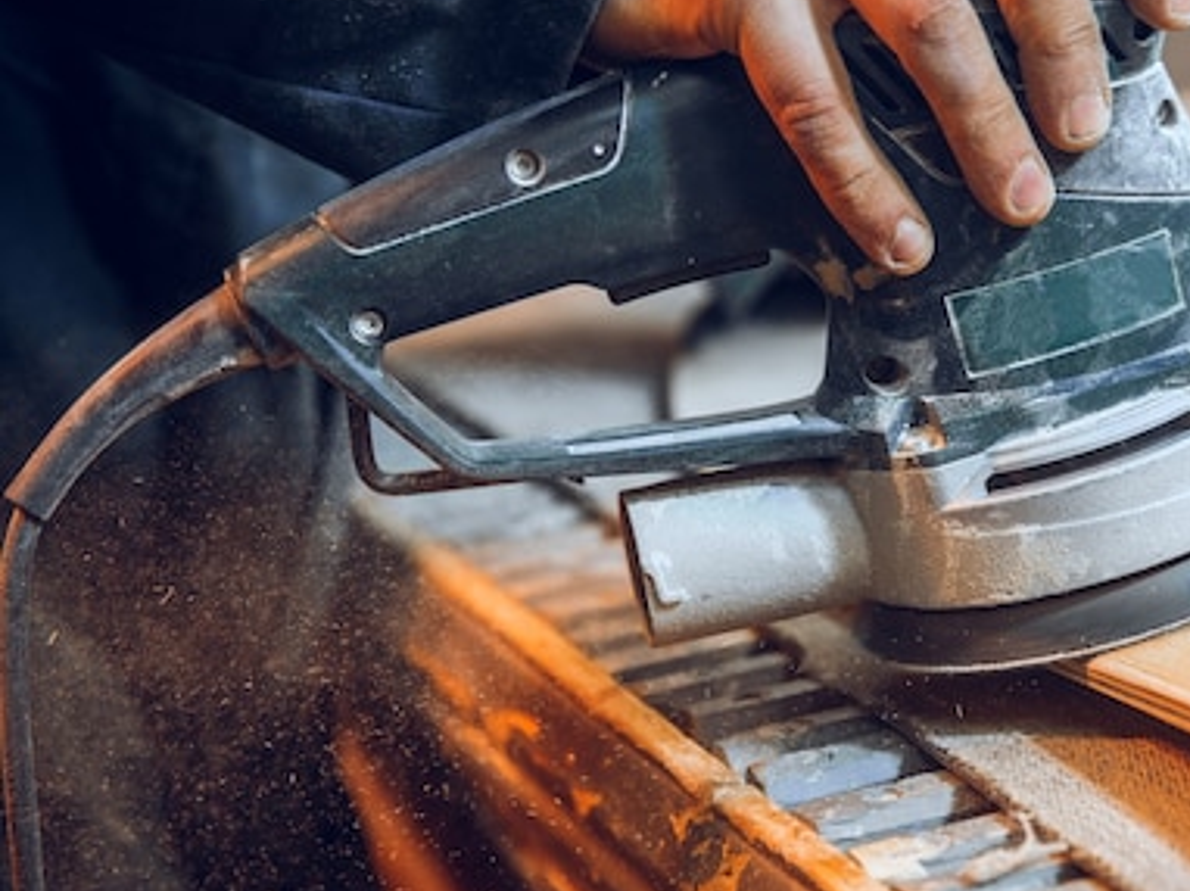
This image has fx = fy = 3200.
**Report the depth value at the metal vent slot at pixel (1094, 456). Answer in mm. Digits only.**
988

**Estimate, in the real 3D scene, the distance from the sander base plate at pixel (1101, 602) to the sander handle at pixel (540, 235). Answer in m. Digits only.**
0.206

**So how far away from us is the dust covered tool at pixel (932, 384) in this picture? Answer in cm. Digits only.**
98.9

